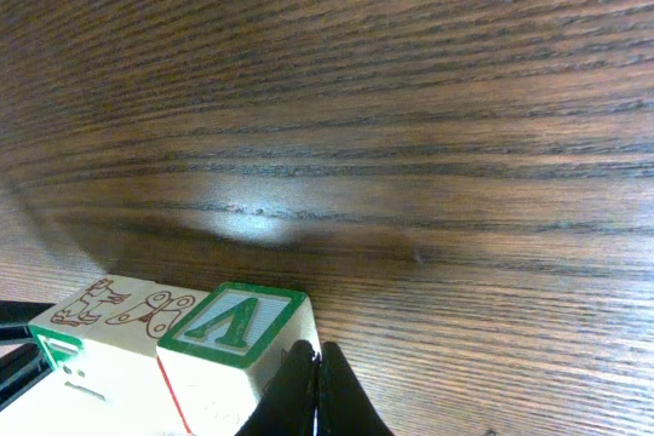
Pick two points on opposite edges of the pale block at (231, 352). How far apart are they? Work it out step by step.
Physical size ≈ 4.1 cm
Edges: (178, 406), (293, 291)
Size in pixels = √((293 − 178)² + (406 − 291)²) = 163 px
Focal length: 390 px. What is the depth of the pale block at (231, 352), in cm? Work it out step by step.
Depth = focal length × physical size ÷ size in pixels = 390 × 4.1 ÷ 163 = 9.8 cm
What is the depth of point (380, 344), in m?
0.103
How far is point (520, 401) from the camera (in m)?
0.091
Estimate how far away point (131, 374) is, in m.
0.105
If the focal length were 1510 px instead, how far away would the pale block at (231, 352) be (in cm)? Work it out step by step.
Depth = focal length × physical size ÷ size in pixels = 1510 × 4.1 ÷ 163 = 38.0 cm
